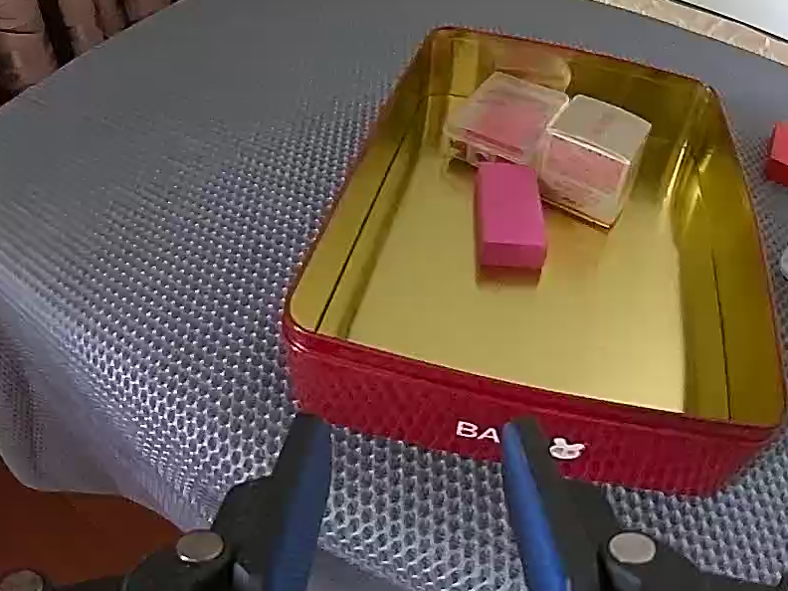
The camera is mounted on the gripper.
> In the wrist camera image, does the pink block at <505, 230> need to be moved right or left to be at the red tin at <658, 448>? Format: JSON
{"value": "right"}
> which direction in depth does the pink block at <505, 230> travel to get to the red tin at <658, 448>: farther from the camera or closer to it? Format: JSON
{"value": "closer"}
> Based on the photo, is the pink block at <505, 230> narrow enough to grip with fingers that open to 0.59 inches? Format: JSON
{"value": false}
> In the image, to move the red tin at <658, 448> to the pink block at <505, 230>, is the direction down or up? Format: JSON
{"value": "up"}
